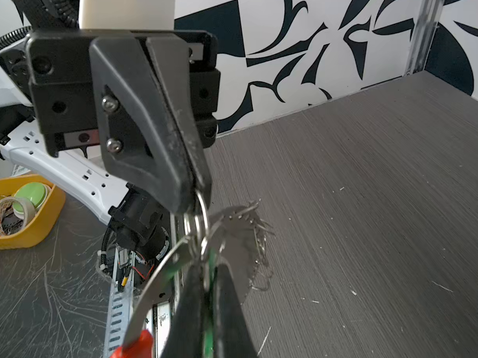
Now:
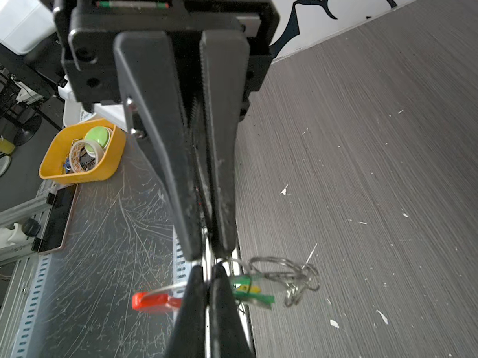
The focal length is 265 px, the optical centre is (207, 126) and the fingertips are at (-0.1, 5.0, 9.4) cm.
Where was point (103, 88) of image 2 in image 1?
[68, 114]
